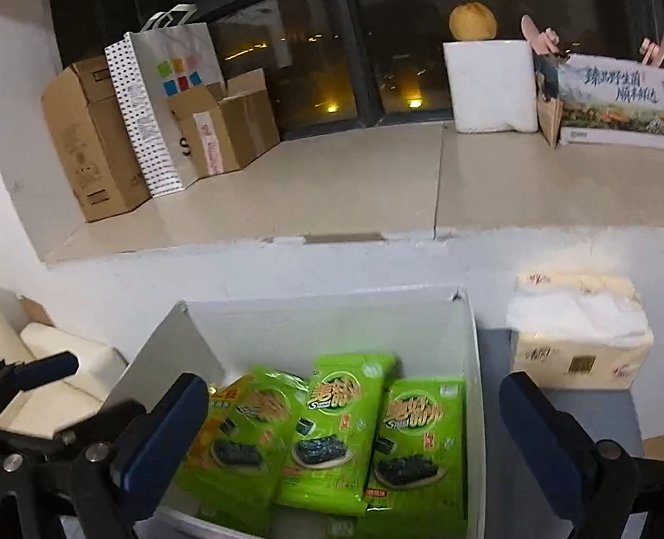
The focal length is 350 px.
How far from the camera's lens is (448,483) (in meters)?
0.209

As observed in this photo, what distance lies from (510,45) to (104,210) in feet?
3.126

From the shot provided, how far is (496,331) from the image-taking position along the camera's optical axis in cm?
36.4

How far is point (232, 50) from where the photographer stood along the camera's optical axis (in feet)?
2.623

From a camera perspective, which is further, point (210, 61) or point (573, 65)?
point (210, 61)

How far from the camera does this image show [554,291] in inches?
10.00

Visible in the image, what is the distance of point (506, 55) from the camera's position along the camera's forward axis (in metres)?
0.472

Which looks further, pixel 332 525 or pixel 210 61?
pixel 210 61

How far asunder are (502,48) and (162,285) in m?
0.695

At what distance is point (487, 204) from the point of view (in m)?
0.347

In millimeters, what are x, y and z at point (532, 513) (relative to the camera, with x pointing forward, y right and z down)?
(188, 152, 189)

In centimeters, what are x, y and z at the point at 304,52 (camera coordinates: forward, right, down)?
(76.1, -7.5, -54.7)

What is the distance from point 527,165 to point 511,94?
0.203 m

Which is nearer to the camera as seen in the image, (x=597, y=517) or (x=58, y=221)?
(x=597, y=517)

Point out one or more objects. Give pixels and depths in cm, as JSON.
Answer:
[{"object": "tissue pack", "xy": [579, 338], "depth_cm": 23.0}, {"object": "box", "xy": [322, 315], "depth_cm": 30.9}]

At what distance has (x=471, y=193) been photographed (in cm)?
37.6

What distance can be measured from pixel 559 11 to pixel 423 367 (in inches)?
32.22

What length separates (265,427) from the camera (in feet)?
0.933
